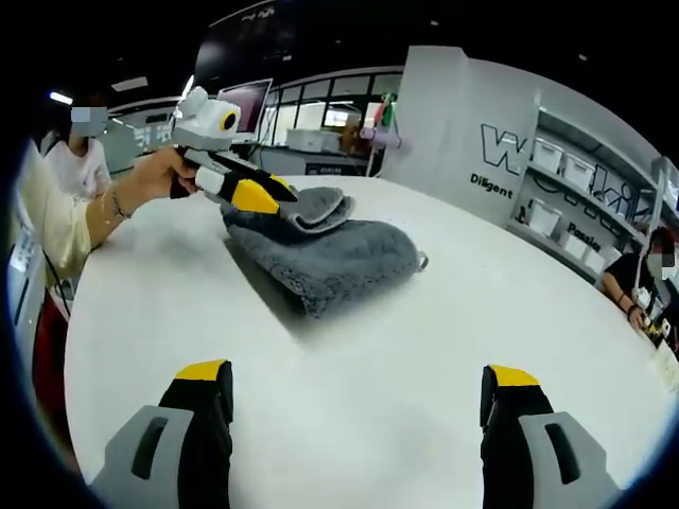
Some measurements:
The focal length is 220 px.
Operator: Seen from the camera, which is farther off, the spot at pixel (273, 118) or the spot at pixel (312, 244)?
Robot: the spot at pixel (273, 118)
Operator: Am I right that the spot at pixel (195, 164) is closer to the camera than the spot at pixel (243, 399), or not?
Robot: no
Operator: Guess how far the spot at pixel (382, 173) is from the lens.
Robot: 264.5cm
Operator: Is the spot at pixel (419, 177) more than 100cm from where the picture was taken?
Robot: yes
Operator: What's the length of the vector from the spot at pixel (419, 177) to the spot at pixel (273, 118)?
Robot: 455.9cm
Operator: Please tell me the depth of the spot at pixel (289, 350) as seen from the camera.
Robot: 16.1cm
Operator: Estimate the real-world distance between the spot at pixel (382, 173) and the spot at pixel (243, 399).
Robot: 285.0cm
